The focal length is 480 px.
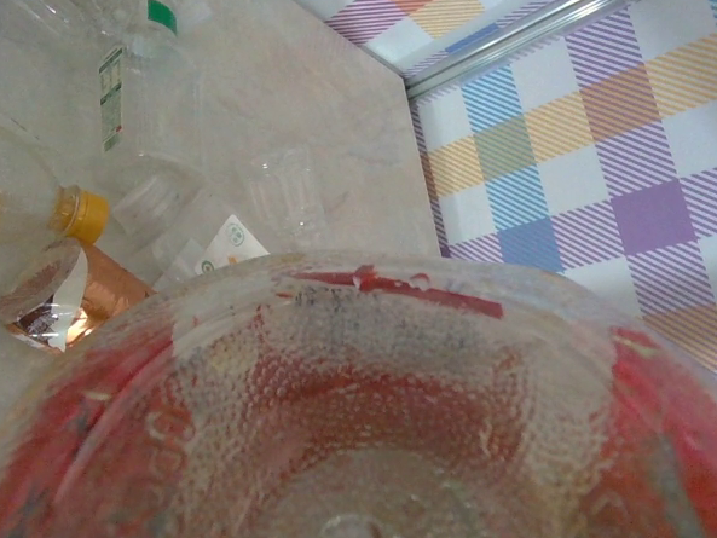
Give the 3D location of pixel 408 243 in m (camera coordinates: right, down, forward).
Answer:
(0.071, -0.036, 0.682)

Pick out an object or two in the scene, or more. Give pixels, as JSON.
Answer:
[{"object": "red-label bottle", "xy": [379, 429]}]

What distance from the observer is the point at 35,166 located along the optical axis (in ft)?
0.891

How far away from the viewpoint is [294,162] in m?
0.506

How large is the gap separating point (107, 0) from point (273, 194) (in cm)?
20.0

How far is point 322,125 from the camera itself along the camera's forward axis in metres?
0.569

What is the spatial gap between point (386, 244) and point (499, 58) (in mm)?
399

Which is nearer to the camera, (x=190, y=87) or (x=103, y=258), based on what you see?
(x=103, y=258)

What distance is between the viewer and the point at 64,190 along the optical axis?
264 mm

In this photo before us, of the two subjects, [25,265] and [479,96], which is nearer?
[25,265]

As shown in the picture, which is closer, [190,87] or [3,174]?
[3,174]

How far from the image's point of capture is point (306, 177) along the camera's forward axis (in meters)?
0.514

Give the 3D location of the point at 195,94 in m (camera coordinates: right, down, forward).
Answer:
(-0.138, -0.148, 0.403)

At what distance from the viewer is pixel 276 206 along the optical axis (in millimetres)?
466

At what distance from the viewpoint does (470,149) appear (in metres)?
0.818

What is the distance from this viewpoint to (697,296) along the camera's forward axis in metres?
0.636

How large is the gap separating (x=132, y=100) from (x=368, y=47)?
1.675 feet

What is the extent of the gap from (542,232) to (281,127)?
0.457m
